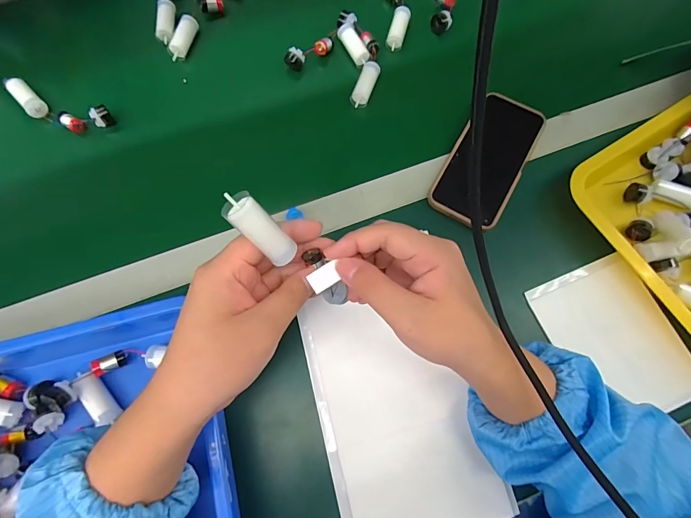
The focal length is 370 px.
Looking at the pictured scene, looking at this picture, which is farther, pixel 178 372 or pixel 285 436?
pixel 285 436

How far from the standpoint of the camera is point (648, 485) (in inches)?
9.86

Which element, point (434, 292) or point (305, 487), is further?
point (305, 487)

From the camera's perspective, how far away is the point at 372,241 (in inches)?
9.77

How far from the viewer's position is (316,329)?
0.35m

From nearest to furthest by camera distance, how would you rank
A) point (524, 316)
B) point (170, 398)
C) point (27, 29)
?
point (170, 398) < point (524, 316) < point (27, 29)

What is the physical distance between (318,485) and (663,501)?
254 mm

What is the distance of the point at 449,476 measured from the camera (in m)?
0.33

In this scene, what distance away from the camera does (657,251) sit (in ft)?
1.20

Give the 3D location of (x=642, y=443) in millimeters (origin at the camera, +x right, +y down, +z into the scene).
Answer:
(209, 130, 258)

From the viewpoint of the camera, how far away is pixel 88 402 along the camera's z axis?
317 mm

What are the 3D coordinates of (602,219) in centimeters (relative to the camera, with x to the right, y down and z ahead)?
(25.4, -3.8, 36.2)

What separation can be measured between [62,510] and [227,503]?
106 mm

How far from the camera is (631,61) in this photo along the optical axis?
0.46 m

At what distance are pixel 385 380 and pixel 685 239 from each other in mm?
320

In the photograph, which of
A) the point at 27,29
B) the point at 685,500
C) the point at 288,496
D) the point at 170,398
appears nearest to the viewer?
the point at 170,398

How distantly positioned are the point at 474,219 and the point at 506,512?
268mm

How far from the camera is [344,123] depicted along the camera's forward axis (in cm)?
47.2

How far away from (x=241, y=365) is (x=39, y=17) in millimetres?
787

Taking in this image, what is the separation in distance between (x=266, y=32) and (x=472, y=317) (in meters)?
0.44

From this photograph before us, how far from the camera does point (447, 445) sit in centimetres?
33.4

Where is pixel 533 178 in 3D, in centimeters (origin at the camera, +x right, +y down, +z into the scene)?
(20.1, -8.6, 39.3)
